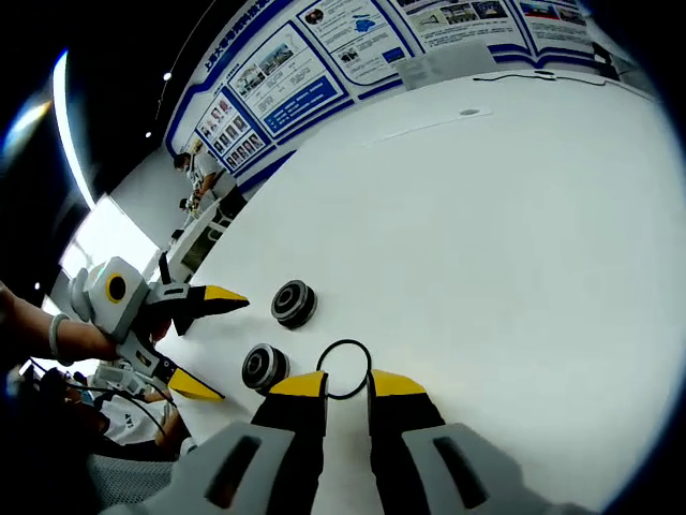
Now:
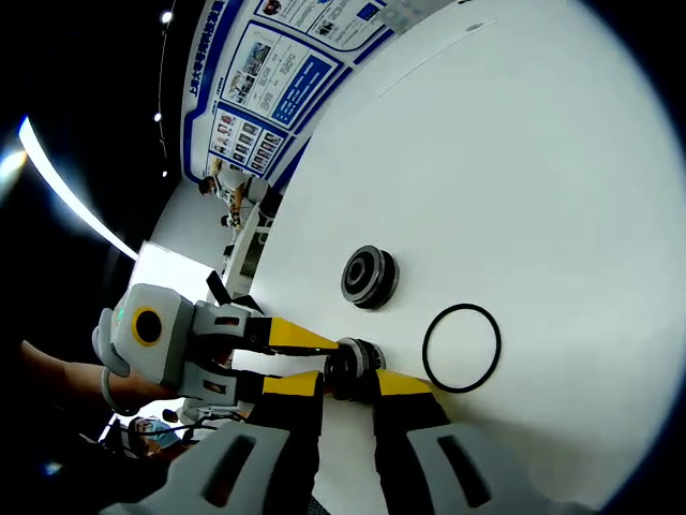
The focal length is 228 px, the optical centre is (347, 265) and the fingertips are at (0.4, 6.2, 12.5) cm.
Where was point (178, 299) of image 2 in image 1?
[140, 278]
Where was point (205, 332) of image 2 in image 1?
[156, 300]
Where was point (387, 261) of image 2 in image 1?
[309, 296]
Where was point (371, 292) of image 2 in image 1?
[292, 315]
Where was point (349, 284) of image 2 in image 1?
[278, 305]
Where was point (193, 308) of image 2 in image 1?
[148, 288]
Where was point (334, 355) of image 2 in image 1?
[252, 356]
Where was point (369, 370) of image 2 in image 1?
[275, 376]
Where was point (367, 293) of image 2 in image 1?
[288, 315]
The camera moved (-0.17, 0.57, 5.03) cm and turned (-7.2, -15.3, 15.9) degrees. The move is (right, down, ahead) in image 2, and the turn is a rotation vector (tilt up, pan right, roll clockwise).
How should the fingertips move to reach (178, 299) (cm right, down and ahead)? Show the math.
Match in image 1: (140, 278)
Lens distortion: too large to triangulate
Estimated depth ≈ 13.9 cm
Right of the camera ≈ -13.1 cm
Down from the camera ≈ 2.7 cm
Offset = (right, down, depth) - fingertips = (-13.1, 2.7, 13.9) - (0.4, 6.2, 12.5) = (-13.5, -3.5, 1.4) cm
Between the fingers? no
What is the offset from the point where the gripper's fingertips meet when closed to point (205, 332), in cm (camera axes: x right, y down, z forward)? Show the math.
Match in image 1: (156, 300)
Lens distortion: too large to triangulate
Estimated depth ≈ 14.9 cm
Right of the camera ≈ -11.2 cm
Down from the camera ≈ 5.3 cm
Offset = (right, down, depth) - fingertips = (-11.2, 5.3, 14.9) - (0.4, 6.2, 12.5) = (-11.6, -0.9, 2.4) cm
Between the fingers? no
